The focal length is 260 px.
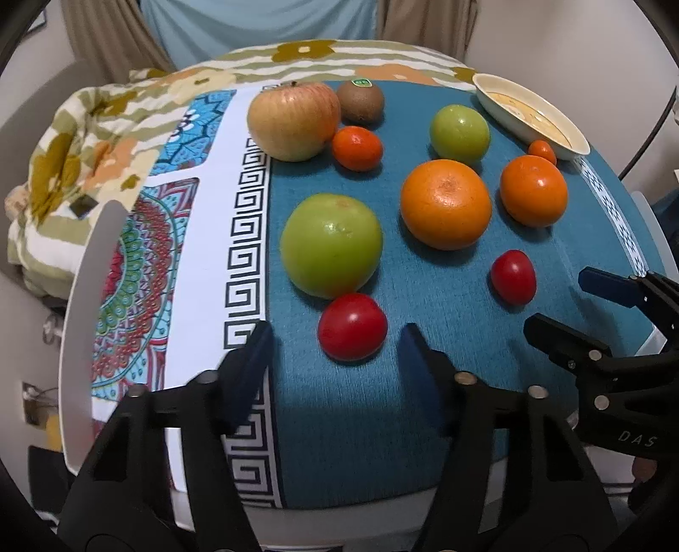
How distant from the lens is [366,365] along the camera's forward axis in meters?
0.128

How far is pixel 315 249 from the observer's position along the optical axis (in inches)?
4.55

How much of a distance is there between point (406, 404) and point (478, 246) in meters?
0.116

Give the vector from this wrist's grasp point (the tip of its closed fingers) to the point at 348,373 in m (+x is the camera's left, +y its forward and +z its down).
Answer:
(-0.005, -0.005, 0.024)

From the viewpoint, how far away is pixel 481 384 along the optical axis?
0.227 ft

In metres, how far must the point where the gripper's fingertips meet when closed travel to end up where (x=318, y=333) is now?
0.013

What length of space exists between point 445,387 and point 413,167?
0.179 metres

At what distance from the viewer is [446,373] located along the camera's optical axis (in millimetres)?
79

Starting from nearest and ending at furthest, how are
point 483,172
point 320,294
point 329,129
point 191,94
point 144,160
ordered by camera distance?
point 320,294 → point 329,129 → point 483,172 → point 144,160 → point 191,94

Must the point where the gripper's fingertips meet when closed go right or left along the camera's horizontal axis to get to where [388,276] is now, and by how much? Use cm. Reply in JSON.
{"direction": "right", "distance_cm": 3.0}

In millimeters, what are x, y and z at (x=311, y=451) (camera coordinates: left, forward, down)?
(13, 103, 94)

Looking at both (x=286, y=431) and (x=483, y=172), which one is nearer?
(x=286, y=431)

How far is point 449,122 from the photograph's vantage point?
0.175 metres

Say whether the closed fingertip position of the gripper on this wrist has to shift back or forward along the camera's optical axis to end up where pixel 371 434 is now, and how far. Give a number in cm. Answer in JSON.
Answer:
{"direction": "back", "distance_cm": 2.2}

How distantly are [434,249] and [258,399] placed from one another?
0.139 metres

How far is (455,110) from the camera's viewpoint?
0.175m

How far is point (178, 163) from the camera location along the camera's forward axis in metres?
0.208

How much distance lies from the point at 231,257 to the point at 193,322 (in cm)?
4.8

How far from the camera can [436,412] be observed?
6.7 cm

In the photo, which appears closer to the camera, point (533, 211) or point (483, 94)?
point (533, 211)

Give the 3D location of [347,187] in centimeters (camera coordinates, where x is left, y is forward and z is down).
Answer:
(-0.7, 19.0, -5.4)

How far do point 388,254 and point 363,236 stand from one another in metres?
0.048

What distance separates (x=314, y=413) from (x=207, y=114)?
32.9 cm

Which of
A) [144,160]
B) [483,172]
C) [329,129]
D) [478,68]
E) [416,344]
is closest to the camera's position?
[416,344]

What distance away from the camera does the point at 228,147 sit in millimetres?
217

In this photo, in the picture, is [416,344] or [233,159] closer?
[416,344]

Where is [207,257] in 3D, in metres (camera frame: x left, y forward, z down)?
(0.087, 0.158, -0.002)
